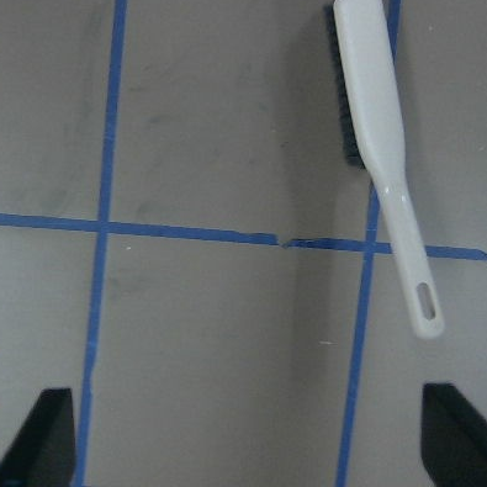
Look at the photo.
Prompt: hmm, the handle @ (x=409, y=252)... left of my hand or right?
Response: My answer: right.

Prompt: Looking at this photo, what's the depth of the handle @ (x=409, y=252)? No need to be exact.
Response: That's 18 inches.

